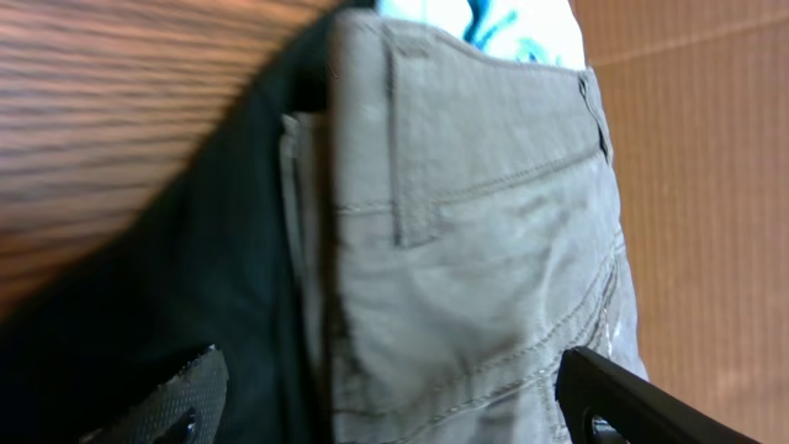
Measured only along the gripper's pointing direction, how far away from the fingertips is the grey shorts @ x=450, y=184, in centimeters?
2.7 centimeters in the pointing direction.

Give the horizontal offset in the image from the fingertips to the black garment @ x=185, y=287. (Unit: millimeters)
Close to 46 millimeters to the left.

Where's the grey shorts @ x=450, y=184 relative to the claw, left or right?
Going by the photo, right.

